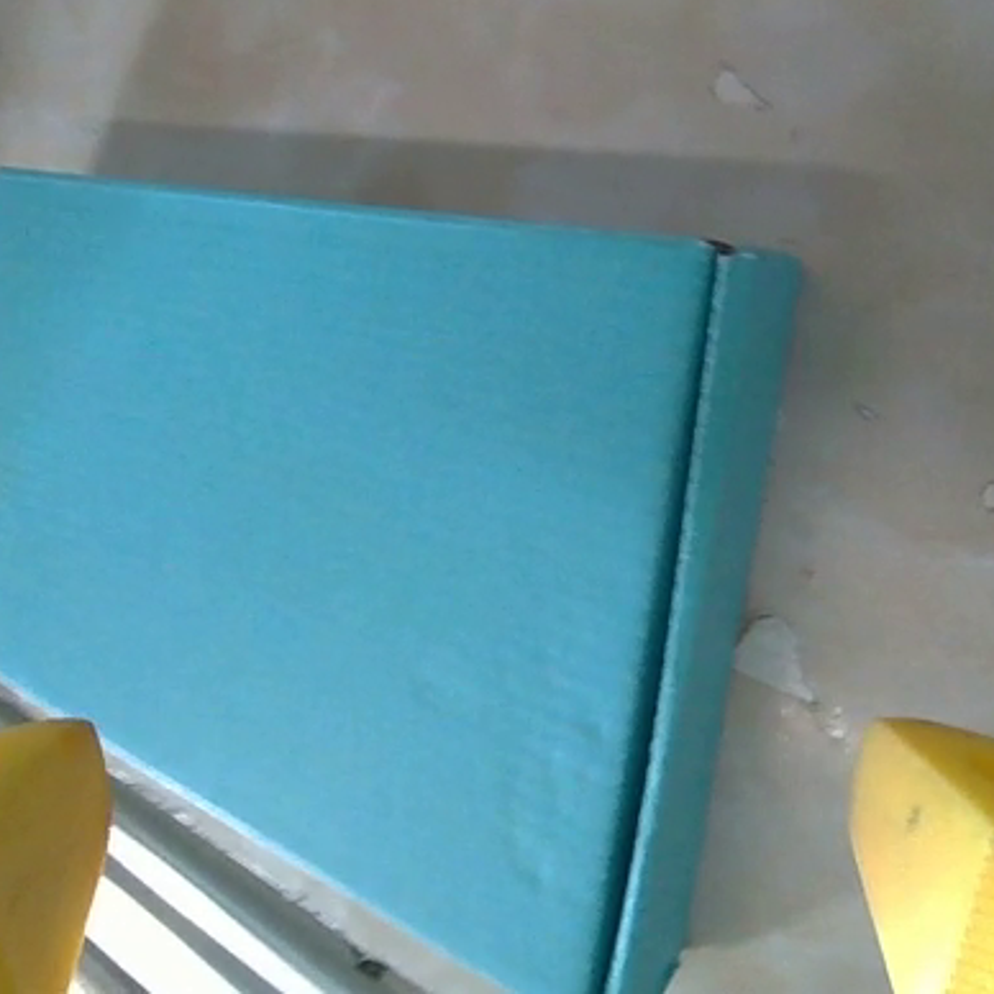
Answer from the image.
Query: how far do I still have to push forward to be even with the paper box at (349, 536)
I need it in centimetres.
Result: 9 cm
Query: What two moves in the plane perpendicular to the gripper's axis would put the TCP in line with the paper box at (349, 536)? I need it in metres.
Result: 0.02 m left and 0.03 m down
